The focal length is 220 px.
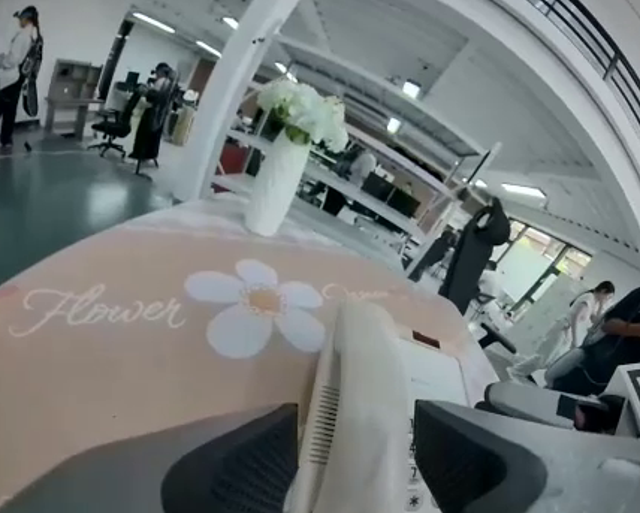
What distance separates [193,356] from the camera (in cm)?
17.3

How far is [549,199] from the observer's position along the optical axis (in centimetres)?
261.5

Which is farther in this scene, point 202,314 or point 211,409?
point 202,314

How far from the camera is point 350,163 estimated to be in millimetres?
2308

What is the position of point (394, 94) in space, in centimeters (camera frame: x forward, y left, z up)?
(151.7, -51.3, 126.6)

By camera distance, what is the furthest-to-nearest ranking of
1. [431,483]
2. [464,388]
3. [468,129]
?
1. [468,129]
2. [464,388]
3. [431,483]

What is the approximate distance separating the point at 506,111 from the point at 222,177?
3.293m

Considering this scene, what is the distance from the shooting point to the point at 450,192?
59.97 inches

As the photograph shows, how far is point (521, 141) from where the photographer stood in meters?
2.248

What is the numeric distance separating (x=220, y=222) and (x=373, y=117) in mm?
5954

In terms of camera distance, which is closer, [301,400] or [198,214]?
[301,400]

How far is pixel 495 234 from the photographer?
0.771 metres

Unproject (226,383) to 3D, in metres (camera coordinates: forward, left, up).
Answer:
(0.164, 0.080, -0.100)

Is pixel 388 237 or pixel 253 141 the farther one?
pixel 388 237

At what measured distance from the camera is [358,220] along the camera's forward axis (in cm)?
248.0

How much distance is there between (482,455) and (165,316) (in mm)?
250

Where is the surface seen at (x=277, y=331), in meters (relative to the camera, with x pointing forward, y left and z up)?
(0.237, 0.048, -0.080)

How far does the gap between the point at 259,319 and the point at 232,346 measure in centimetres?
4.8

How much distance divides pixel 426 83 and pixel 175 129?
179.95 inches

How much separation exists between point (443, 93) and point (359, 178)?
2.064 m

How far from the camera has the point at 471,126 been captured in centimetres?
289.7

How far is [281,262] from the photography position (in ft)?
1.224

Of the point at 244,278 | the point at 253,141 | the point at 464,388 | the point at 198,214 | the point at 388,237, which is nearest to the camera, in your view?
the point at 464,388
